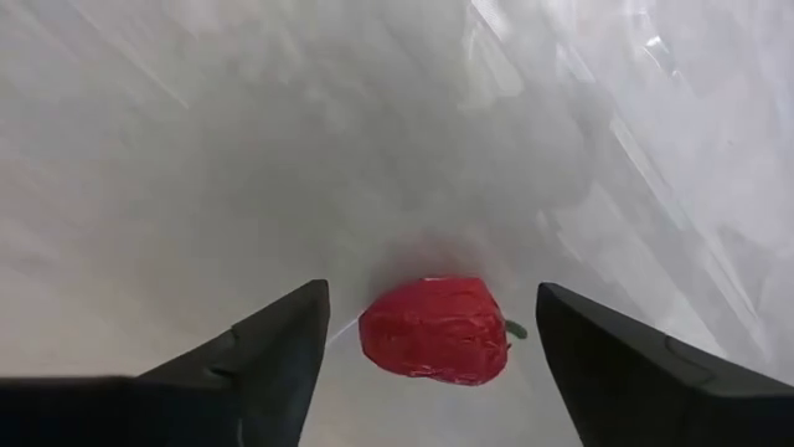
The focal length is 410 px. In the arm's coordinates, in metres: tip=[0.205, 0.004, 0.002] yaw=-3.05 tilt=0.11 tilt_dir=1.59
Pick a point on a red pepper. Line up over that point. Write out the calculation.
Red pepper: at (433, 329)
Spot straight below the gripper: (436, 294)
Error right in the picture: about -0.001 m
Error up in the picture: about -0.007 m
Picture right, in the arm's axes = (cos(yaw), sin(yaw)) = (cos(-3.05), sin(-3.05)) = (-0.996, -0.091)
Picture up, in the arm's axes = (-sin(yaw), cos(yaw)) = (0.091, -0.996)
Move = error right * picture right + error up * picture up = -0.001 * (-0.996, -0.091) + (-0.007) * (0.091, -0.996) = (0.000, 0.007) m
Goal = tip + move = (0.205, 0.004) + (0.000, 0.007) = (0.205, 0.011) m
Distance to move = sqrt(0.000^2 + 0.007^2) = 0.007 m
Already lined up (within 0.02 m)? 0.007 < 0.02, so yes
